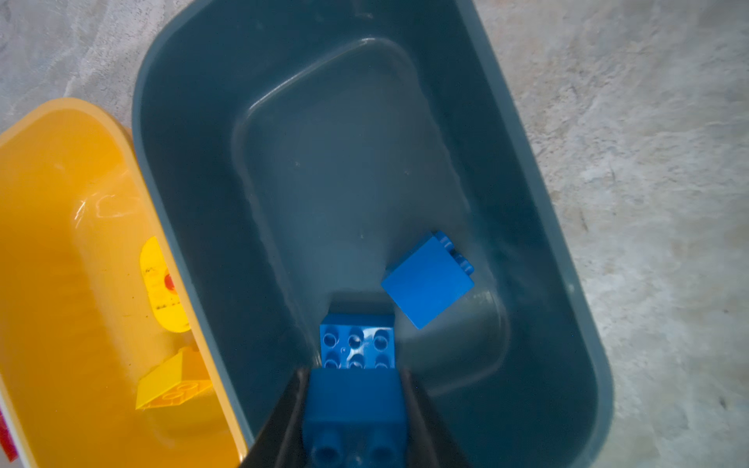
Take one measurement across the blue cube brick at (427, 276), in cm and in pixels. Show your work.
Actual size ≈ 3.3 cm
Opposite edges: (408, 254), (450, 304)
Apparent size = √((450 - 408)² + (304 - 254)²) = 65 px
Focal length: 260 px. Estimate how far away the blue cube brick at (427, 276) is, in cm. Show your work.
Distance from the camera = focal length × actual size / apparent size = 260 × 3.3 / 65 = 13.2 cm
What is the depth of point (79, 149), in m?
0.175
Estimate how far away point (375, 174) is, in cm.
17.1
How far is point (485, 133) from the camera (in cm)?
11.5
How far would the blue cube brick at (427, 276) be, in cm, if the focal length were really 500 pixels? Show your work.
Distance from the camera = focal length × actual size / apparent size = 500 × 3.3 / 65 = 25.4 cm
